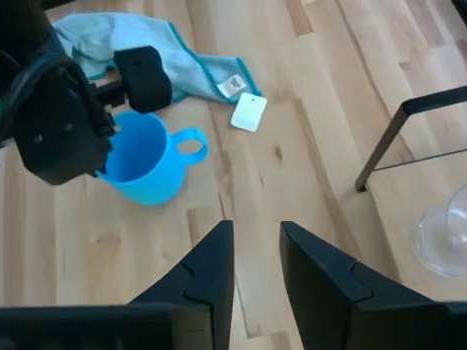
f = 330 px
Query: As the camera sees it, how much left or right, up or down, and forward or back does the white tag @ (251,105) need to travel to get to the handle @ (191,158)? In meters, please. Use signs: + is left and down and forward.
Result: [0.074, 0.072, -0.038]
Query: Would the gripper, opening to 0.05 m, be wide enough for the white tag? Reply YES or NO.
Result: YES
